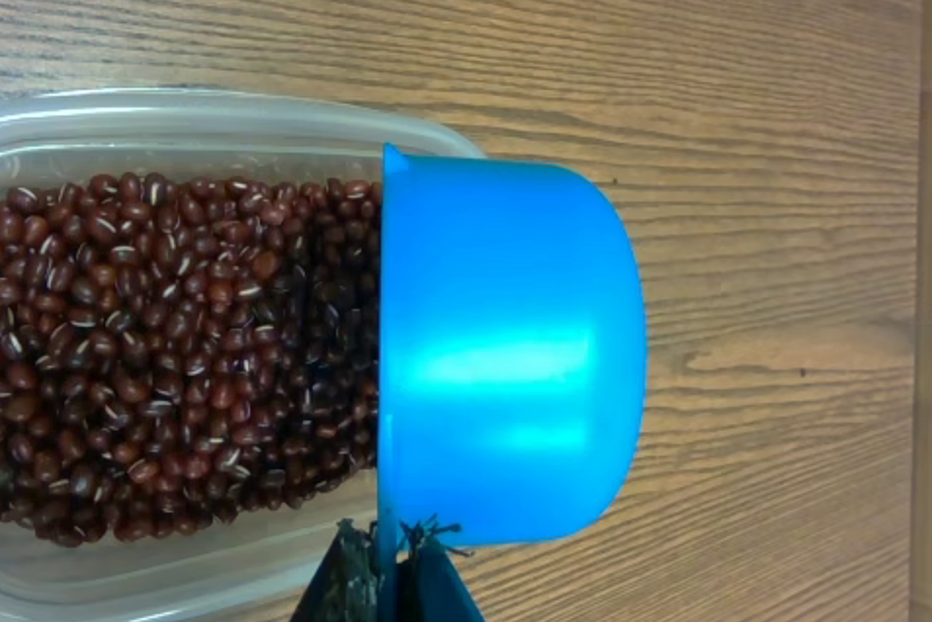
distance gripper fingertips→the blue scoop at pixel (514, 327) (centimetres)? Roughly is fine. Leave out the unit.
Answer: 4
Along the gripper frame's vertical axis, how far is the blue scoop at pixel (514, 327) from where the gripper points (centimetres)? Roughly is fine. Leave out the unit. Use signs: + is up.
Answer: 3
